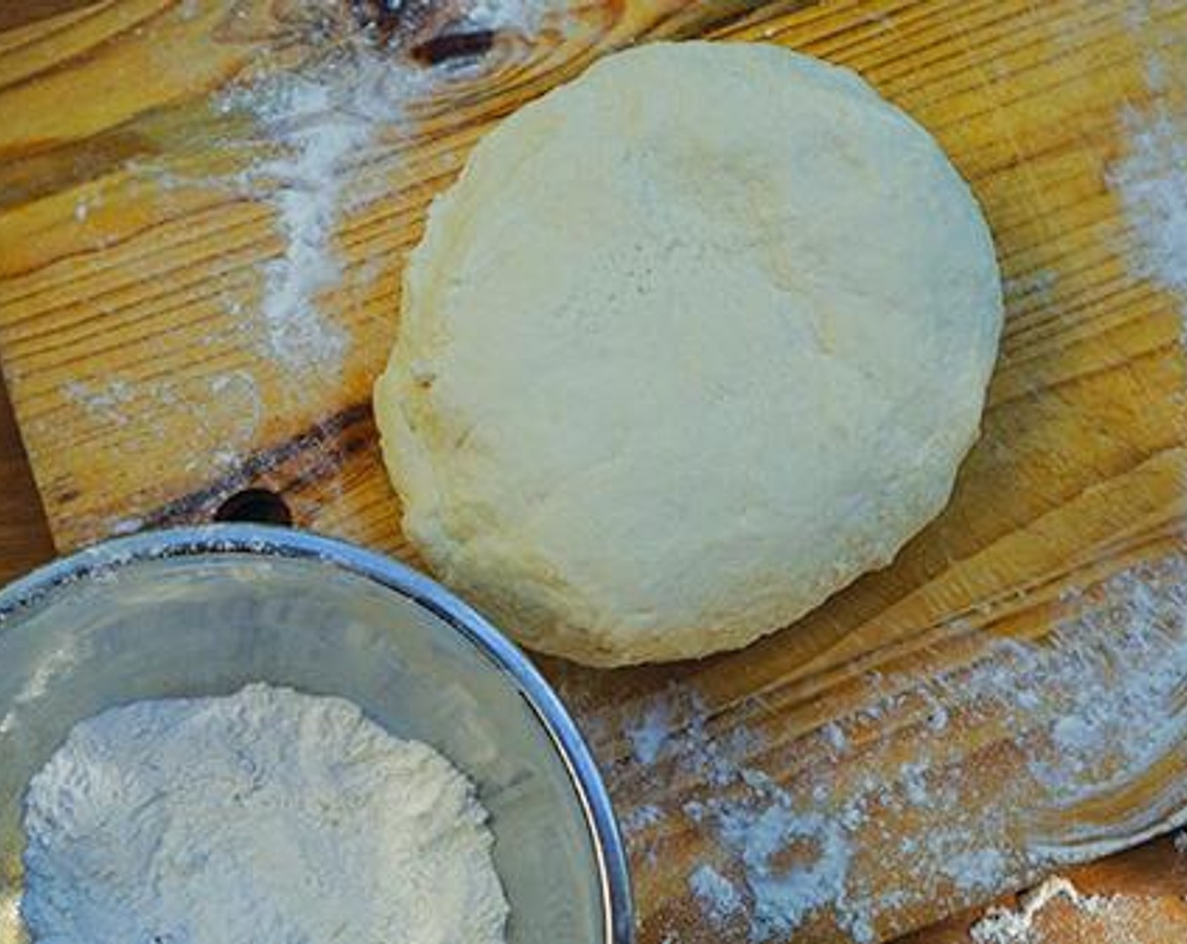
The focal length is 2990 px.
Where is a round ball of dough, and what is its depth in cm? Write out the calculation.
Pixel: (689, 351)
Edge pixels: (461, 589), (907, 119)
Size in the image = √((907 − 461)² + (589 − 119)²) = 648 px
True size ≈ 19.5 cm
Distance from the camera = focal length × true size ÷ size in the image = 2990 × 19.5 ÷ 648 = 90.0 cm
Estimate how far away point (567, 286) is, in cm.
89.5
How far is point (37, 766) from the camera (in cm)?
90.5
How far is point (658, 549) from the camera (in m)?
0.885
